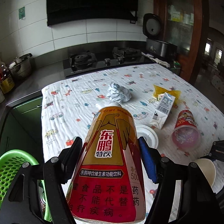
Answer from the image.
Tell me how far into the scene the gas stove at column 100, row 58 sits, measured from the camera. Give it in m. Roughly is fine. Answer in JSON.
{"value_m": 0.80}
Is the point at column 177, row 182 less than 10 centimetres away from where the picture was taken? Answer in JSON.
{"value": false}
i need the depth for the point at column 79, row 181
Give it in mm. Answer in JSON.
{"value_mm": 62}
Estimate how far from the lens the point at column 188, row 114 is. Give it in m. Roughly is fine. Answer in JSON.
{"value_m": 0.26}
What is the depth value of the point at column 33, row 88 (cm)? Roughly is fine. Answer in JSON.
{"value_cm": 52}
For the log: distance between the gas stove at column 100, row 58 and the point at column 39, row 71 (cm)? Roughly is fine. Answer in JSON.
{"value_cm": 55}
